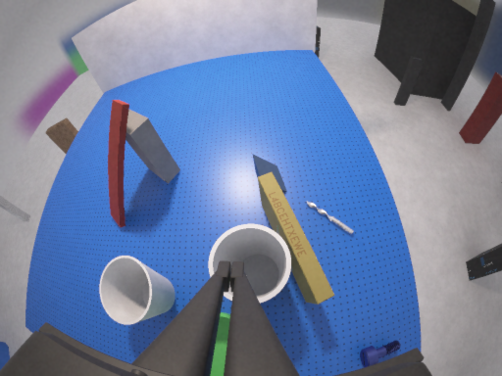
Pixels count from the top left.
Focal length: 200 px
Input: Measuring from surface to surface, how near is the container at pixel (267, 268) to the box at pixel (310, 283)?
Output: about 0.7 centimetres
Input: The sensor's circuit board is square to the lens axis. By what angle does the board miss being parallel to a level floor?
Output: about 31°
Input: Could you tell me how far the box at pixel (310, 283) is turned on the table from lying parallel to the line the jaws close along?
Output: about 68°
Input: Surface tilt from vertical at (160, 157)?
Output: about 0°
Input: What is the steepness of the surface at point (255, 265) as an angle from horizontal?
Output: about 0°
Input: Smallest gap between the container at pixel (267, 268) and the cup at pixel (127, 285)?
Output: about 7.6 centimetres
